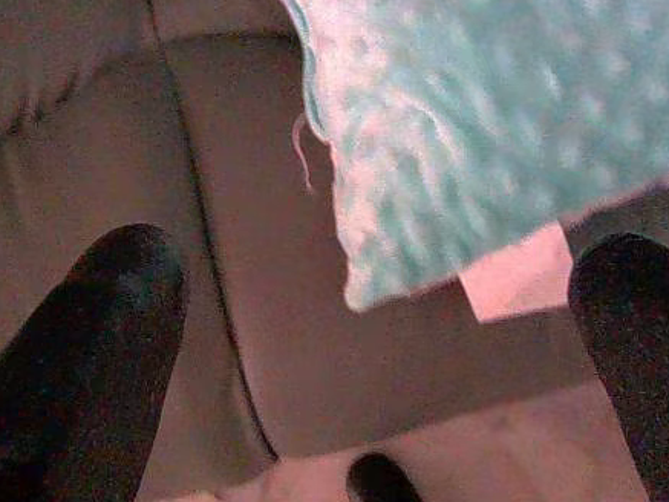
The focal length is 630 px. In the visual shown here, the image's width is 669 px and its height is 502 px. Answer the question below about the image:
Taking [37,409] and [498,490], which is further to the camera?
[498,490]

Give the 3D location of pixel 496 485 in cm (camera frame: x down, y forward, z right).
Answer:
(27.7, 74.1, 19.2)

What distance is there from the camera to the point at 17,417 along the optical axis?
6.1 centimetres

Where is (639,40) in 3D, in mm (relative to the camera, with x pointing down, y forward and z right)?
(-81, 233, 118)

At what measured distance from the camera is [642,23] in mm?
233

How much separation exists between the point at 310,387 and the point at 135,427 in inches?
9.56

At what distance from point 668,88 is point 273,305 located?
20.4 centimetres

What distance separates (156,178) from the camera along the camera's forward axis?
342 millimetres

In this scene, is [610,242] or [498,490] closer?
[610,242]

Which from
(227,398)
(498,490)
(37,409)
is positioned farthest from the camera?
(498,490)

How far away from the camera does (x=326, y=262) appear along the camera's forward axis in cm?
32.0

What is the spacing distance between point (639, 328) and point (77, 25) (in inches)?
15.01

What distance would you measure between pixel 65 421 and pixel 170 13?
0.362 meters

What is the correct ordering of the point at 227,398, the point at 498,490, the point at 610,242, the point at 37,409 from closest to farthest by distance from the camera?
the point at 37,409, the point at 610,242, the point at 227,398, the point at 498,490

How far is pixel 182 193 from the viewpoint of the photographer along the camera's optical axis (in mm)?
339

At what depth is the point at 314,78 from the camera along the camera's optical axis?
0.942ft

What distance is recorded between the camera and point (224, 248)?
1.086ft

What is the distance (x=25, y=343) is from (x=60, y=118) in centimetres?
33.0

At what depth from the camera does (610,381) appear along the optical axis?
0.093 metres

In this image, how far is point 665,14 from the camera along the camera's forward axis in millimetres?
233

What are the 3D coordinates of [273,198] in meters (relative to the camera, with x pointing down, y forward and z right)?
(-0.028, 0.332, -0.033)

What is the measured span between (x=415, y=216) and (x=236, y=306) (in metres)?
0.122
